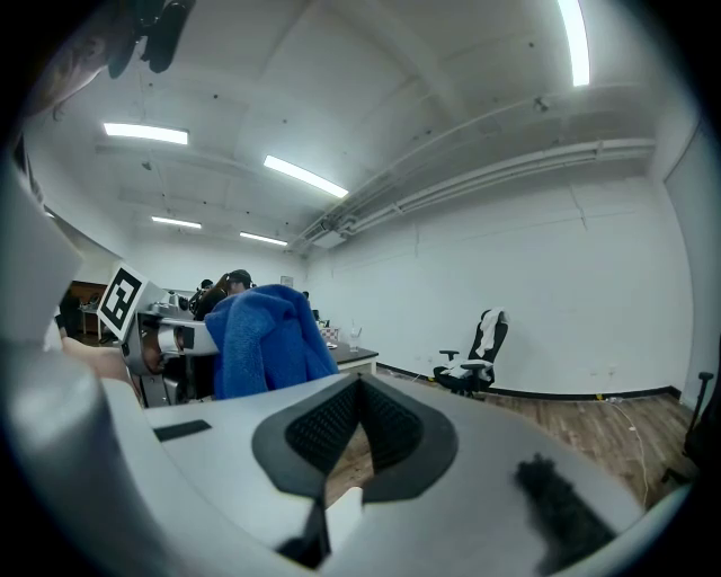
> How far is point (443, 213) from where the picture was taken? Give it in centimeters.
The depth is 251.0 centimeters.
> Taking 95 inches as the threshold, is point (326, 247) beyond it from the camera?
Yes.
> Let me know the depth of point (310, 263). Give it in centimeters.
Roughly 566.4 centimeters.
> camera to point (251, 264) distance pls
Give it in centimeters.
457.3 centimeters from the camera.
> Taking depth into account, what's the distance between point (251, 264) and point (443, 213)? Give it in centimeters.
Somewhere around 512.3 centimeters.
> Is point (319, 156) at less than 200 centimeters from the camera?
No.
